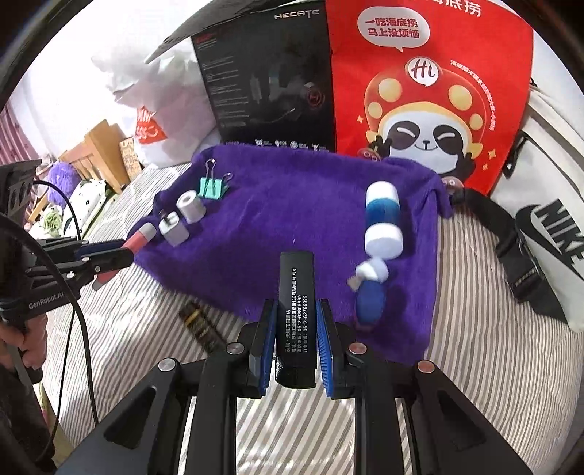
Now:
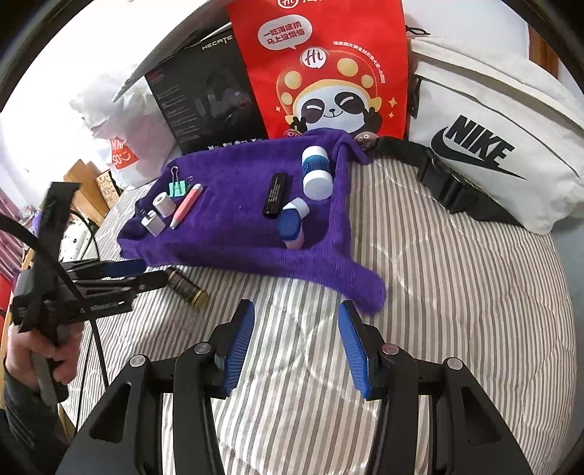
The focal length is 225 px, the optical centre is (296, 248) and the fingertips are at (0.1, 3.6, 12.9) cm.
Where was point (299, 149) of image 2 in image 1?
[375, 178]
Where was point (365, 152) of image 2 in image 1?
[451, 205]
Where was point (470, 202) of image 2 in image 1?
[541, 295]
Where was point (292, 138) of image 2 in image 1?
[368, 161]
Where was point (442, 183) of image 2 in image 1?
[524, 270]
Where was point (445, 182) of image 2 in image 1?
[527, 270]
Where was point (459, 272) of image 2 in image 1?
[510, 371]
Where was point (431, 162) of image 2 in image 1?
[518, 242]
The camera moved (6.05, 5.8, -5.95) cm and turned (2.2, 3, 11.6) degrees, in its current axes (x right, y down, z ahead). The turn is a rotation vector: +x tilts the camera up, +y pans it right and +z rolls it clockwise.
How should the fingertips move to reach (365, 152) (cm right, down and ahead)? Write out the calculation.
Match in image 1: (451, 205)
Lens distortion: too large to triangulate
Depth ≈ 29.1 cm
Right of the camera ≈ 9.8 cm
Down from the camera ≈ -13.7 cm
From the fingertips = (right, down, depth) − fingertips = (9.8, -13.7, 29.1) − (0.1, 3.6, 12.9) = (9.7, -17.3, 16.2) cm
Between the fingers? no
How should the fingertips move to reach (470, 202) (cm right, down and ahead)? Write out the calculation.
Match in image 1: (541, 295)
Lens distortion: too large to triangulate
Depth ≈ 20.2 cm
Right of the camera ≈ 20.4 cm
Down from the camera ≈ -5.4 cm
From the fingertips = (right, down, depth) − fingertips = (20.4, -5.4, 20.2) − (0.1, 3.6, 12.9) = (20.3, -9.0, 7.3) cm
Between the fingers? no
